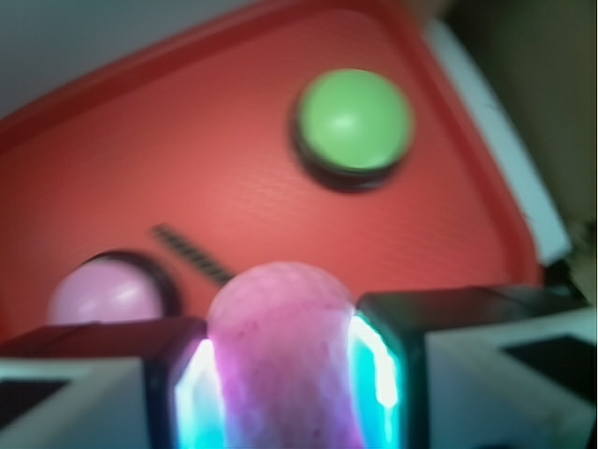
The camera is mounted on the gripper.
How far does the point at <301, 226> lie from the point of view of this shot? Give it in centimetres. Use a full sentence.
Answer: From the viewpoint of this photo, the point at <301, 226> is 22.7 centimetres away.
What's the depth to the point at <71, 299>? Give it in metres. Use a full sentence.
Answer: The z-distance from the camera to the point at <71, 299> is 0.193 metres.
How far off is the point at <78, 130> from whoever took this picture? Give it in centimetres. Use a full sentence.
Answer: In camera coordinates, the point at <78, 130> has a depth of 23.5 centimetres.
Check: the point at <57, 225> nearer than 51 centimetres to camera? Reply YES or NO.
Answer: YES.
